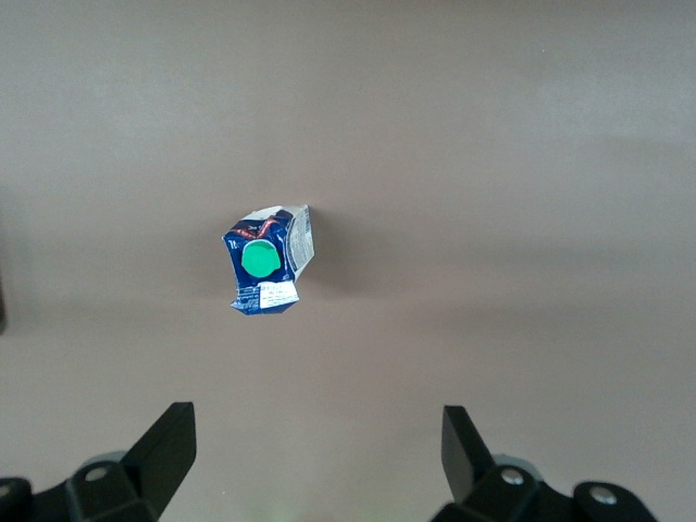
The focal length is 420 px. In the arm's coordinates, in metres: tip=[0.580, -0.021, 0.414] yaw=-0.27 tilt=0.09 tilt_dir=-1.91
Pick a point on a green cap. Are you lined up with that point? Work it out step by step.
Green cap: pixel (259, 255)
Where the gripper would land: (341, 243)
Error right in the picture ~ -0.068 m
Error up in the picture ~ 0.023 m, after correcting for the viewing angle (in raw pixels, the point is below the landing spot)
Picture right, in the arm's axes = (cos(yaw), sin(yaw)) = (cos(-0.27), sin(-0.27)) = (0.964, -0.267)
Picture up, in the arm's axes = (-sin(yaw), cos(yaw)) = (0.267, 0.964)
Move = error right * picture right + error up * picture up = -0.068 * (0.964, -0.267) + 0.023 * (0.267, 0.964) = (-0.059, 0.040) m
Target = tip + move = (0.580, -0.021) + (-0.059, 0.040) = (0.521, 0.019) m
Length of the move = sqrt((-0.059)**2 + 0.040**2) = 0.071 m
Lined up (within 0.02 m)? 0.071 >= 0.02, so no
